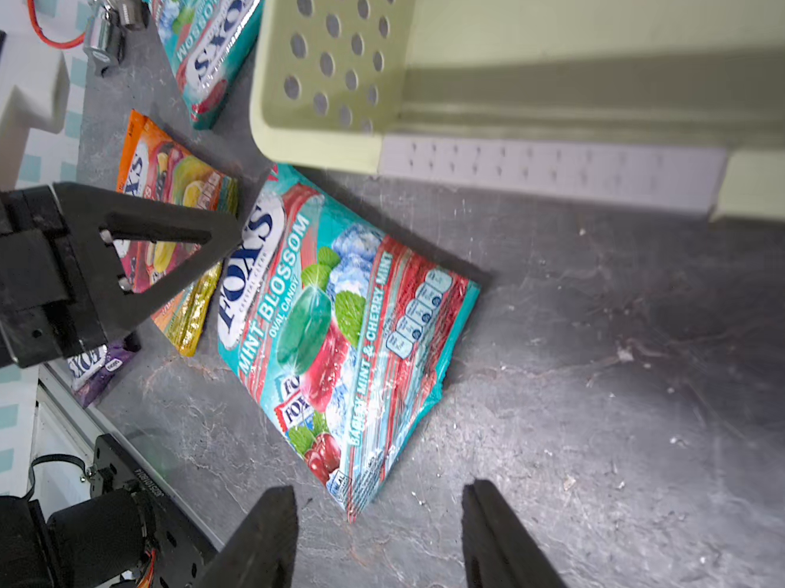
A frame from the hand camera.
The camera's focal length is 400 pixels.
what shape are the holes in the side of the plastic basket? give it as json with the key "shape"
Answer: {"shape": "round"}
how far forward along the gripper's pointing direction is the teal mint candy bag at (342, 328) relative to the finger tips
(Unit: centimetres) Round it.
Answer: About 11 cm
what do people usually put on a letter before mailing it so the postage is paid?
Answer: a stamp
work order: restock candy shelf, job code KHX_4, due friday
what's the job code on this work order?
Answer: KHX_4
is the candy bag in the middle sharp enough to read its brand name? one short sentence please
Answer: yes, it's sharp enough to read the brand name fox's.
What is the two-direction offset between the gripper axis and the pale green basket at (329, 42) in centimetres? Round it.
Answer: 2 cm left, then 10 cm up
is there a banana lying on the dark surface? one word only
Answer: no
Checking: how far is the pale green basket at (329, 42) from my camera right now in centimetres? Round it.
Answer: About 17 cm
